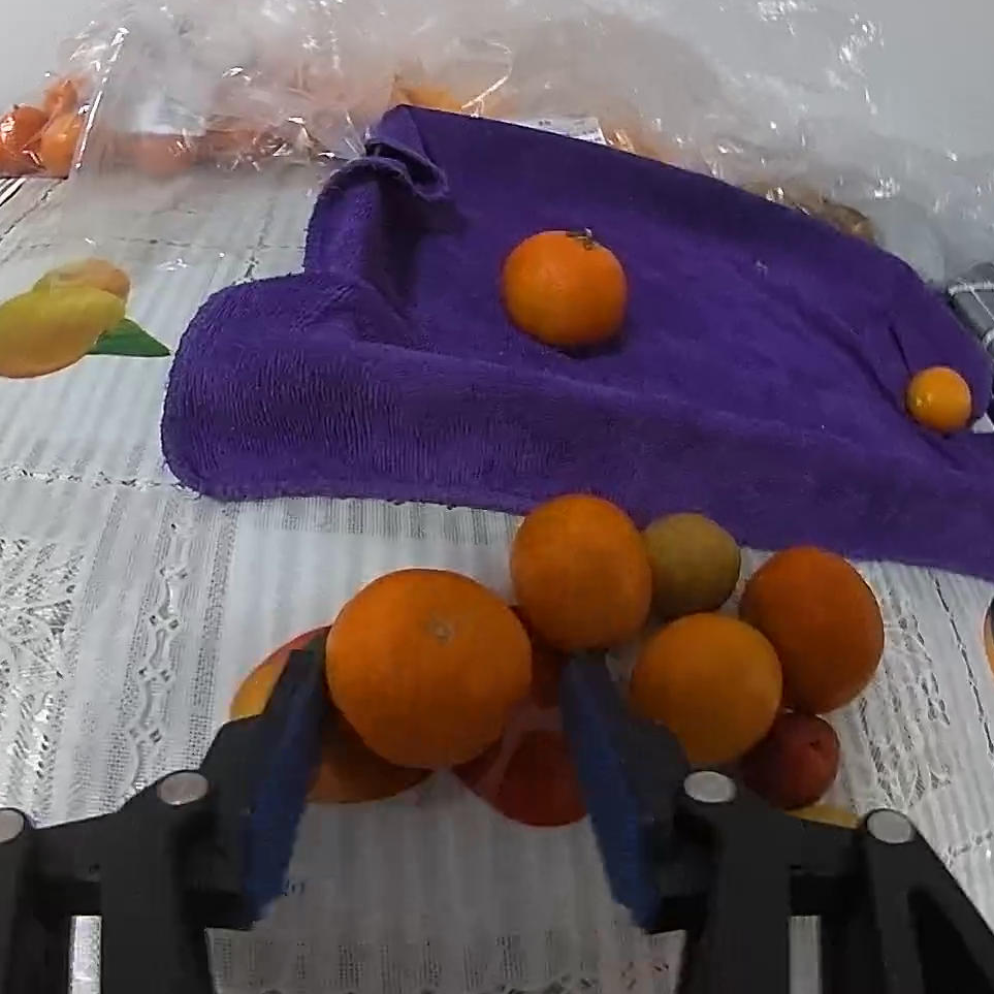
Operator: Regarding the picture, is the round orange seen at (428, 653) down or up from the purple terry towel seen at (377, 322)?
[A] up [B] down
Robot: B
Operator: Is the round orange seen at (428, 653) slimmer than 0.07 m?
[A] No [B] Yes
Robot: B
